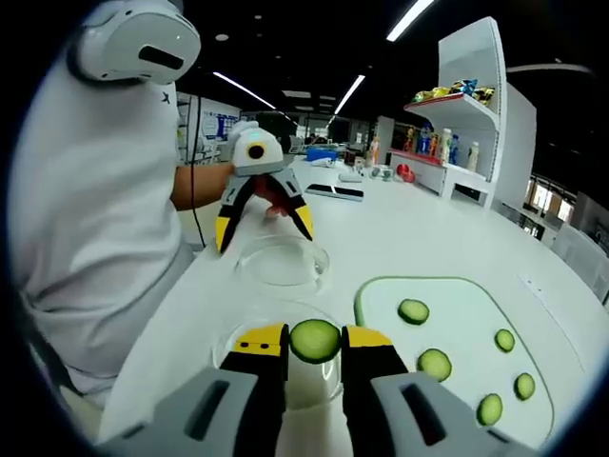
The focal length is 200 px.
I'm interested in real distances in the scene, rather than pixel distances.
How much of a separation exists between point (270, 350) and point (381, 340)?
5.3 centimetres

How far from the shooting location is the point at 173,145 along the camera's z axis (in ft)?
0.745

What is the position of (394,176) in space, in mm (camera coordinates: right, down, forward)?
(413, -277, 981)

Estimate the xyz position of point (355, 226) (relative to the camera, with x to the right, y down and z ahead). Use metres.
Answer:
(0.073, -0.005, 0.372)

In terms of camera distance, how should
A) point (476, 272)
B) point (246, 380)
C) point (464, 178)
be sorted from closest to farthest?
point (246, 380) < point (476, 272) < point (464, 178)

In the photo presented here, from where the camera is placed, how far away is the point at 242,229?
0.313 m

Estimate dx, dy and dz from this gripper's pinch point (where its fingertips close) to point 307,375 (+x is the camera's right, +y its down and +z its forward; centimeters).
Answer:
(-1.7, 5.0, -1.1)

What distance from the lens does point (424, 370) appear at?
0.354ft

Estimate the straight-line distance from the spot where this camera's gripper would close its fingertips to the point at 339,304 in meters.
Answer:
0.067

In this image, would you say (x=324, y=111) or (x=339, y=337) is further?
(x=324, y=111)

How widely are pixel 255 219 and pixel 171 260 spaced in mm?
178

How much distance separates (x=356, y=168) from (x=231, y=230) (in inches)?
39.97

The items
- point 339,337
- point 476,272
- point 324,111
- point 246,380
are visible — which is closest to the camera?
point 246,380

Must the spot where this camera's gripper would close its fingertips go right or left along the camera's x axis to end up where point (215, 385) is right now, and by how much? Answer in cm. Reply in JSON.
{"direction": "left", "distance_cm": 4.5}

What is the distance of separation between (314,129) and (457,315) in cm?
657.9

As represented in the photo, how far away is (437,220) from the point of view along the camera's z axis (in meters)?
0.468

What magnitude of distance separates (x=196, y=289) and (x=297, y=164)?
1.017m

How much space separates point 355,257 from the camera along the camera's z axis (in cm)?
27.1

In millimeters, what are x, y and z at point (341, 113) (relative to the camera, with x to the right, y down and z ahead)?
(792, -3670, 5618)

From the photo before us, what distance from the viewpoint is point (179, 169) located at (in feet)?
1.040

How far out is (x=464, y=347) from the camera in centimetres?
12.5

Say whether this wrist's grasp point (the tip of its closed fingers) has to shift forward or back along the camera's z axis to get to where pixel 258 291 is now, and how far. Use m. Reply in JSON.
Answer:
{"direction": "forward", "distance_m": 0.066}

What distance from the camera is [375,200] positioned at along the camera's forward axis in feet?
1.829

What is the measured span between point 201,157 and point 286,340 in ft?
19.267

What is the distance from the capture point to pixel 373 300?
0.190 metres

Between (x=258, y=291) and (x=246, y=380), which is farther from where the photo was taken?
(x=258, y=291)
